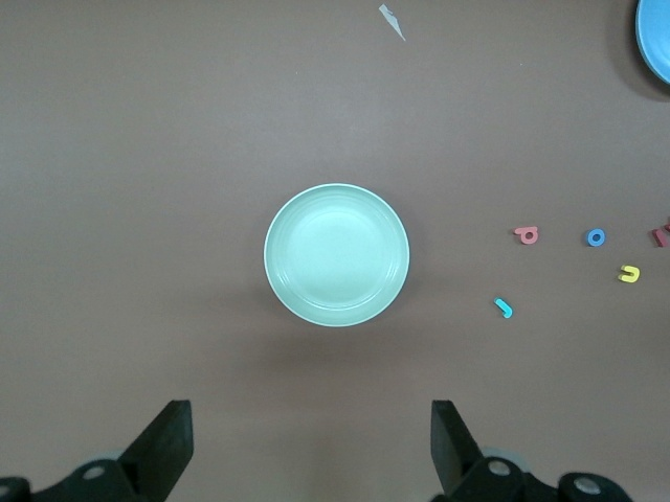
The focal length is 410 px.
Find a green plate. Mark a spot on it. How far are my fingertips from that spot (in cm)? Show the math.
Where the fingertips would meet: at (312, 408), depth ≈ 16.4 cm
Green plate: at (336, 241), depth ≈ 57.1 cm
Ahead = object depth - fingertip depth = 57.1 - 16.4 = 40.7 cm
Right of the fingertips ≈ 0.8 cm
Down from the fingertips ≈ -8.3 cm
Straight-line distance = √(ahead² + right² + down²) = √(40.7² + 0.8² + (-8.3)²) = 41.5 cm
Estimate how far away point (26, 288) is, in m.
0.578
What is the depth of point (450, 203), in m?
0.570
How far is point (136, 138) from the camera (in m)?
0.549
